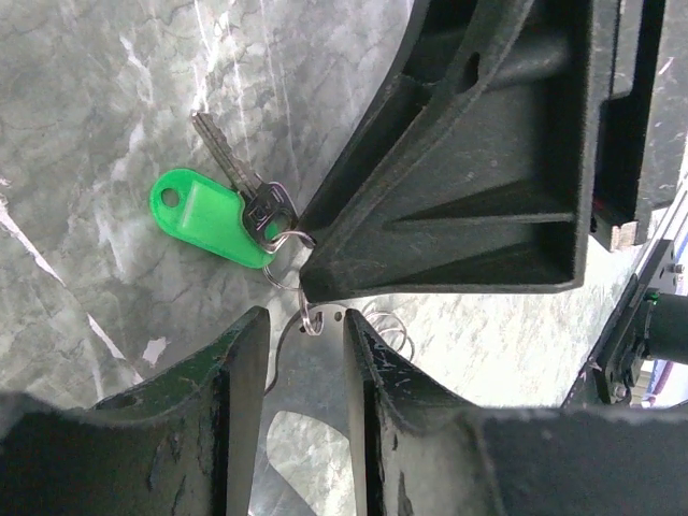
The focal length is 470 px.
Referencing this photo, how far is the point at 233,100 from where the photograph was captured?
0.509 ft

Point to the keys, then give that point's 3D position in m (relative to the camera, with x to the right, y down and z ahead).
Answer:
(211,221), at (-0.043, -0.012, 0.147)

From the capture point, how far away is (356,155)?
155 millimetres

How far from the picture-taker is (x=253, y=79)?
0.16 meters

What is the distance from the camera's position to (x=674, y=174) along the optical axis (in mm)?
118

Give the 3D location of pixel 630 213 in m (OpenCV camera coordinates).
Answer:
(0.075, -0.012, 0.124)

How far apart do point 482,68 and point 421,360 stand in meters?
0.17

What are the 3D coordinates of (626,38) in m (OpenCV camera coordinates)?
(0.057, -0.045, 0.096)

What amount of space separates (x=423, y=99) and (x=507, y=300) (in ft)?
0.60

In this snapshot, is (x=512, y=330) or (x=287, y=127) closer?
(x=287, y=127)

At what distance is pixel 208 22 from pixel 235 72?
0.67 inches

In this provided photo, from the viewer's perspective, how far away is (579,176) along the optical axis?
0.373 feet

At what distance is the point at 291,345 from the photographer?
0.18m

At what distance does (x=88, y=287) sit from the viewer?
12.9cm

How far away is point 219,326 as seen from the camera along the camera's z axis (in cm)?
15.9

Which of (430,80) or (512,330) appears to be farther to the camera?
(512,330)

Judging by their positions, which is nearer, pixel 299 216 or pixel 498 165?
pixel 498 165

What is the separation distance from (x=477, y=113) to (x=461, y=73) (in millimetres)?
14
